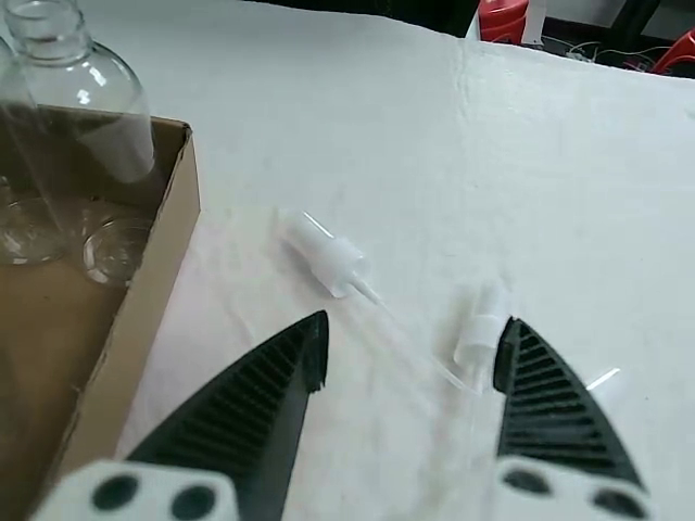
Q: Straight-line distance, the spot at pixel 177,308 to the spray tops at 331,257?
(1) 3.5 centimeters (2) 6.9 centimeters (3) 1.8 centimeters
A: 2
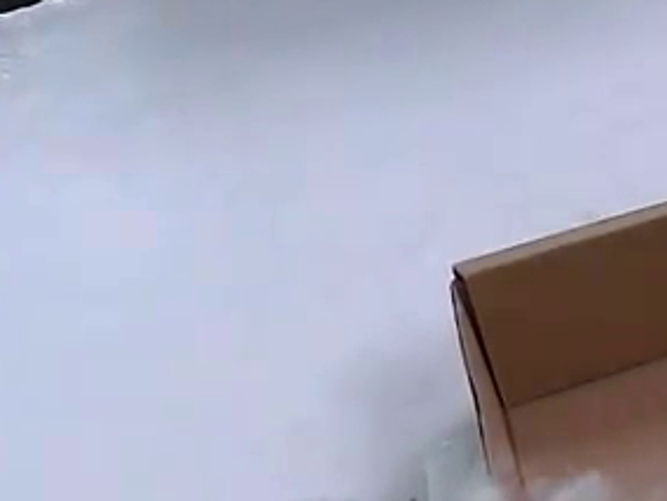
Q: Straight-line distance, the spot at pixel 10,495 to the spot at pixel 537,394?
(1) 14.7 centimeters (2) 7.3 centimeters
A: 1
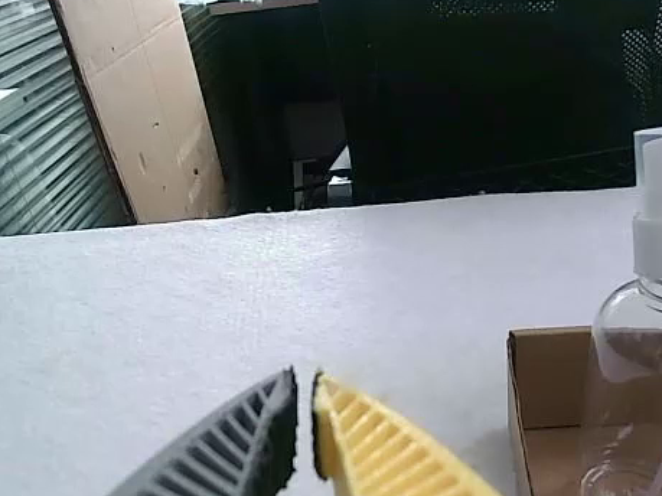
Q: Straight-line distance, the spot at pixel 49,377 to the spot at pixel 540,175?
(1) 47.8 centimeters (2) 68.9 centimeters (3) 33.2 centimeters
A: 1
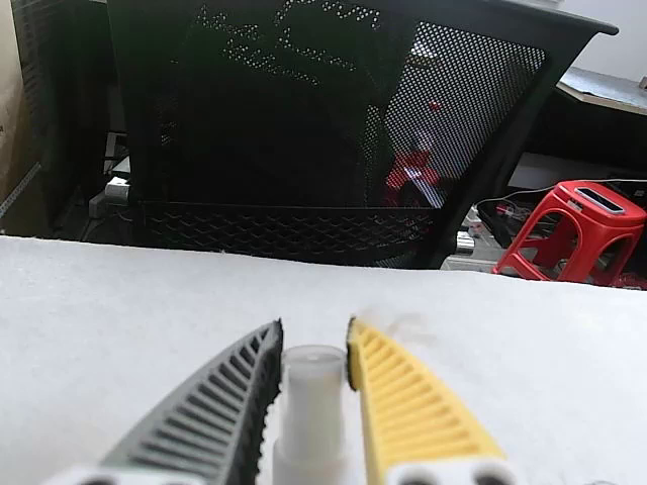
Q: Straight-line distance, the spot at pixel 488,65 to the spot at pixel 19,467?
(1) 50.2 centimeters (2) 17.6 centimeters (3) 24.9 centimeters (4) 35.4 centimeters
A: 1
